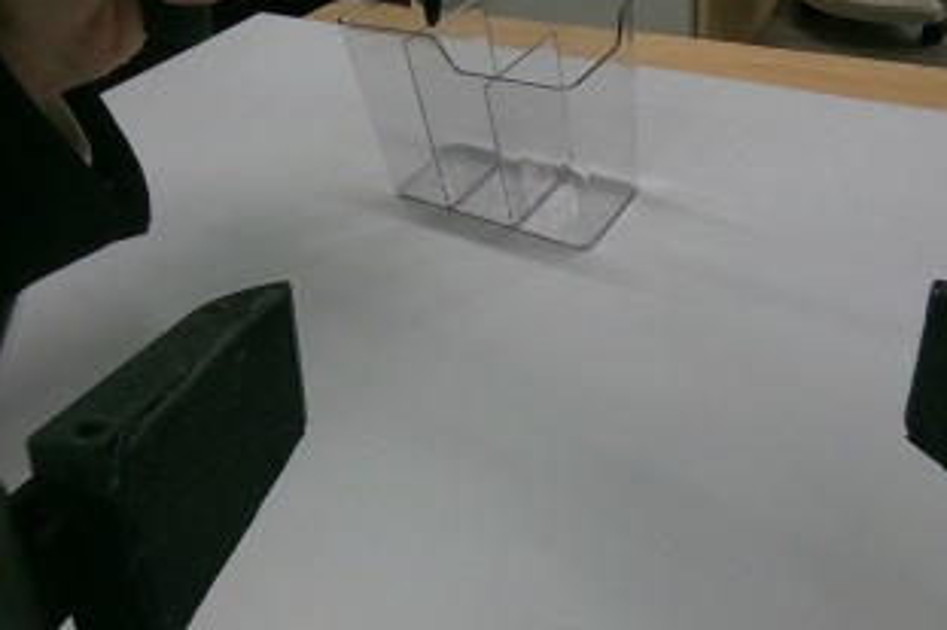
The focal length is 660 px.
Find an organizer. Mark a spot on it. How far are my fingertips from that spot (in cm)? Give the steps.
Where the fingertips would meet: at (594, 315), depth ≈ 11.2 cm
Organizer: at (497, 89), depth ≈ 27.7 cm
Forward = object depth - fingertip depth = 27.7 - 11.2 = 16.5 cm
Right of the fingertips ≈ -2.7 cm
Down from the fingertips ≈ -8.2 cm
Distance = √(forward² + right² + down²) = √(16.5² + (-2.7)² + (-8.2)²) = 18.6 cm
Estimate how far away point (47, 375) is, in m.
0.30
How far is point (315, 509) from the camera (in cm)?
23.1
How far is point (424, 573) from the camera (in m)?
0.21
